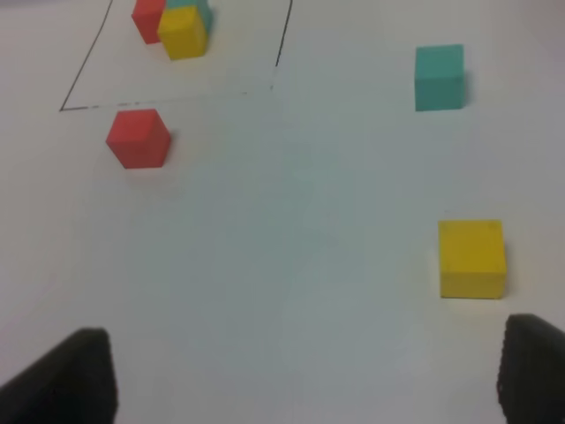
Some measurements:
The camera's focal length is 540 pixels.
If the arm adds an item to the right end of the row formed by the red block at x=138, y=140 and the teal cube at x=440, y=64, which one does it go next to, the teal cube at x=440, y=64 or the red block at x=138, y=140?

The teal cube.

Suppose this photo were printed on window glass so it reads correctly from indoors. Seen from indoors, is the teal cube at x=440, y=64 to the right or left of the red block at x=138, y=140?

Right.

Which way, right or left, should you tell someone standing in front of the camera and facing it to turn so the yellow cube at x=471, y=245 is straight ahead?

Left.

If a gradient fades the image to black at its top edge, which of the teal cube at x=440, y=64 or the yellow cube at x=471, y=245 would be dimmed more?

The teal cube.

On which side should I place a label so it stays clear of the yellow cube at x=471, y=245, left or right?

Left.

